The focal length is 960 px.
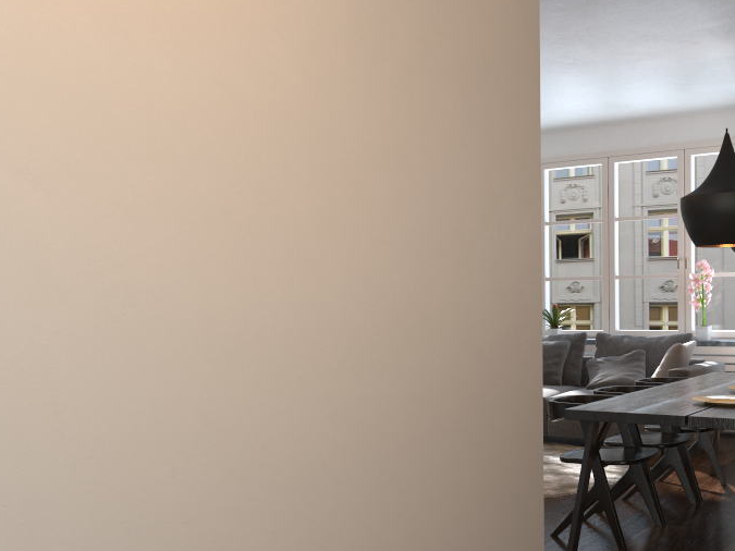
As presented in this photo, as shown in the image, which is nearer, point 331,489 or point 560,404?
point 331,489

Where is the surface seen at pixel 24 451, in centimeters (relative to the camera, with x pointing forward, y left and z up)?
(133, 48, -25)

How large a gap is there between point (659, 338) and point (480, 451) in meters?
6.00

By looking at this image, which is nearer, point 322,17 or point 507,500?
point 322,17

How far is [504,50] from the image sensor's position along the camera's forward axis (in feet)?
8.57

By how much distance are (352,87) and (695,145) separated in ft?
23.4

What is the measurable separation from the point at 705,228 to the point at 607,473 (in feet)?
8.24

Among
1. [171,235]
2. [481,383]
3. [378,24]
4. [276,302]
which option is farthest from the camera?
[481,383]

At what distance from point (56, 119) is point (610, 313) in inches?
314

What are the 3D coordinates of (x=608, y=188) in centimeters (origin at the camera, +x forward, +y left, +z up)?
(893, -221, 79)

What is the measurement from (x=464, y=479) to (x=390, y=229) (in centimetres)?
69

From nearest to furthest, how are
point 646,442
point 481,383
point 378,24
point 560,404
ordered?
point 378,24 → point 481,383 → point 560,404 → point 646,442

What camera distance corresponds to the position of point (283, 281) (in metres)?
1.82

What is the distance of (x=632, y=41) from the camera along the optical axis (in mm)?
6176

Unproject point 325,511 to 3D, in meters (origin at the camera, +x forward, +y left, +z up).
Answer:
(1.90, 0.08, -0.47)

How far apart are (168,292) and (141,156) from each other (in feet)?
0.73

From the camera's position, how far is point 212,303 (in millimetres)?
1656

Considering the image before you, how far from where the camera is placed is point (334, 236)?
1.95 metres

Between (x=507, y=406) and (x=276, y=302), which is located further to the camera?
(x=507, y=406)

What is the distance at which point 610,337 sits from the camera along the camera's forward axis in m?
8.29

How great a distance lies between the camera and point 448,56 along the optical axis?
7.73 ft

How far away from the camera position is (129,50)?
1520mm

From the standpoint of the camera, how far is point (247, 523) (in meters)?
1.71
